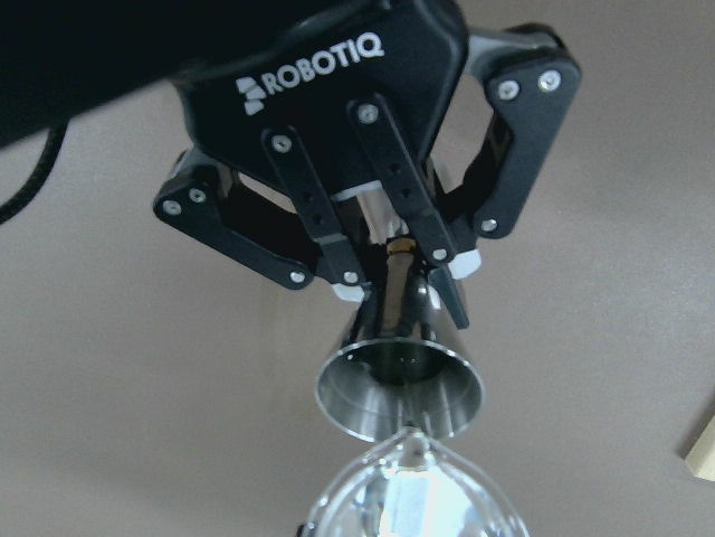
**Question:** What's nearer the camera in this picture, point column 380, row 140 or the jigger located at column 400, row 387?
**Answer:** Point column 380, row 140.

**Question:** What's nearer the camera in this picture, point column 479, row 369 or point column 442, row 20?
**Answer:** Point column 442, row 20.

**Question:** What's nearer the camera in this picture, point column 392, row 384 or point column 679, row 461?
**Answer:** Point column 392, row 384.

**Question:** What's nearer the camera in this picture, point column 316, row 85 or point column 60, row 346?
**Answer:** Point column 316, row 85.

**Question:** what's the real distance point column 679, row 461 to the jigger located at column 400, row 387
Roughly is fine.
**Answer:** 14 inches.

